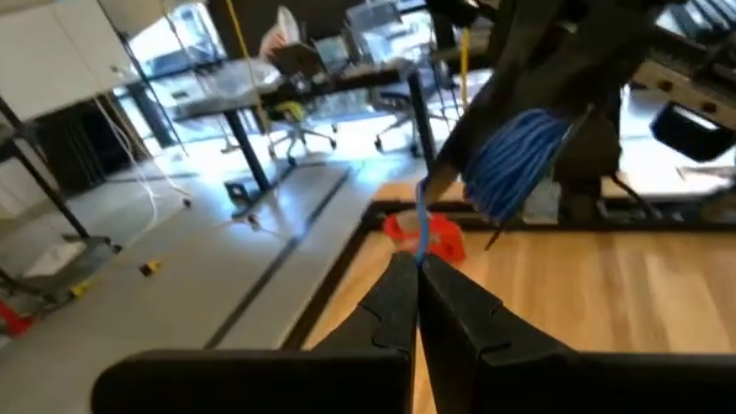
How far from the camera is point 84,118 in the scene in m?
4.124

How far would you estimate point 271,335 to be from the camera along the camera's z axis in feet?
6.036

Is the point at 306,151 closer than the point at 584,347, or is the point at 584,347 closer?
the point at 584,347

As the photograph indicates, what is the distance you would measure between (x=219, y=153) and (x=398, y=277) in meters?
4.531

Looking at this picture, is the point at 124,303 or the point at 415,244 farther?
the point at 124,303

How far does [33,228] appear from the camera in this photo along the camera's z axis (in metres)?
3.586

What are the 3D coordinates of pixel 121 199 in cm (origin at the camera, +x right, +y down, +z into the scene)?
(-248.0, -7.4, 403.5)

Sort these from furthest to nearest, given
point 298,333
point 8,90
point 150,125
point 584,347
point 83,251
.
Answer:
point 150,125, point 8,90, point 83,251, point 298,333, point 584,347

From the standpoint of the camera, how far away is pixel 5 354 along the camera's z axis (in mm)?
2303

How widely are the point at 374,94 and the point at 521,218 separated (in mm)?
2683

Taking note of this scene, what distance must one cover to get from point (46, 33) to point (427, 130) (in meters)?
3.556

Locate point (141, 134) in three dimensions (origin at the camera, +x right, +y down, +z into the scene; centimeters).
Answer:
(-256.0, -82.3, 453.2)

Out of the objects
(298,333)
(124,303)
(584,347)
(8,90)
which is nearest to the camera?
(584,347)

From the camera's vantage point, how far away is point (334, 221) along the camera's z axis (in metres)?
2.587

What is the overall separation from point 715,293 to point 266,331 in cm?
173.9

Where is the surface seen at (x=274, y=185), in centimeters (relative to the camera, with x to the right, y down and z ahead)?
(-76.6, -17.2, 330.8)

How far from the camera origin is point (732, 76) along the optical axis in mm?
178

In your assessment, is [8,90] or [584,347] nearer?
[584,347]

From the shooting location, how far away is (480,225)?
674 millimetres

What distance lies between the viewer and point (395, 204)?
802 millimetres

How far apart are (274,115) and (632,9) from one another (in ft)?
11.848

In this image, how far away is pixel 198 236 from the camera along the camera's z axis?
114.74 inches

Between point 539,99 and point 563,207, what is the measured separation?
486 millimetres
